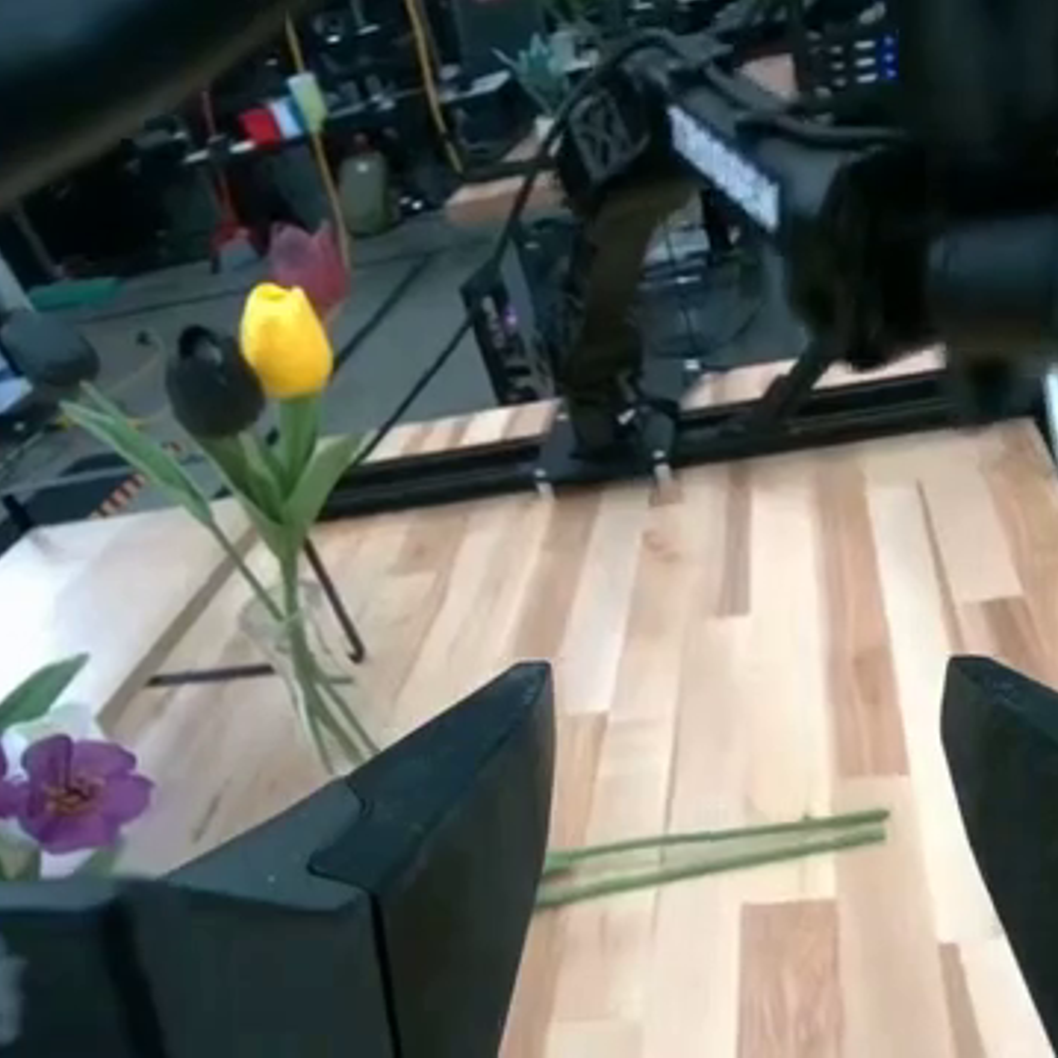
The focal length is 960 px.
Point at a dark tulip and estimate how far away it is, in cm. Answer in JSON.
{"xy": [213, 390], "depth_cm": 36.0}
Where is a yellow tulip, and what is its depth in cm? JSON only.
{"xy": [281, 331], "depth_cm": 38.1}
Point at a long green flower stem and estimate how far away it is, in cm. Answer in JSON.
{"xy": [870, 835], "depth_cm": 48.0}
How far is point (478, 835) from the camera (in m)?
0.077
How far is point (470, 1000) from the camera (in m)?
0.076
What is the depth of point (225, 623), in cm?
78.7
